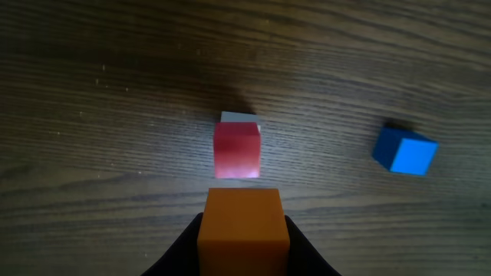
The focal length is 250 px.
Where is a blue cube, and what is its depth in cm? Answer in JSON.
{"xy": [405, 150], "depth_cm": 16.7}
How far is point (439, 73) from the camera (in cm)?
17.6
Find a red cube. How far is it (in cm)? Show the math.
Position in the image: (237, 149)
Edges: (237, 123), (237, 178)
Size in pixels = 178 - 123 = 55 px
Actual size ≈ 3.2 cm
Distance = focal length · actual size / size in pixels = 250 · 3.2 / 55 = 14.5 cm
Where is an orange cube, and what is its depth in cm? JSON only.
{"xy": [243, 222], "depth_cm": 7.3}
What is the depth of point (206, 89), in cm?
17.4
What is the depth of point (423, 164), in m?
0.17
